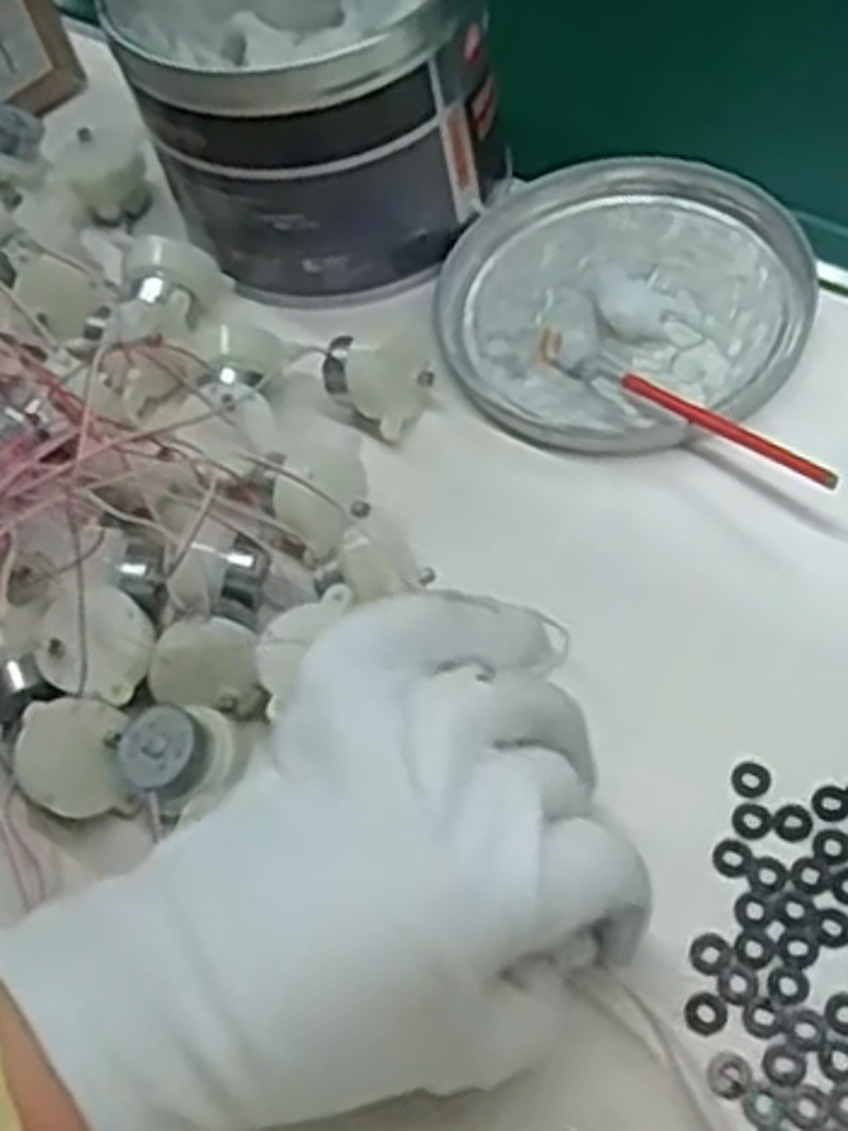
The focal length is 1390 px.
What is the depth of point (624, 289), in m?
0.486
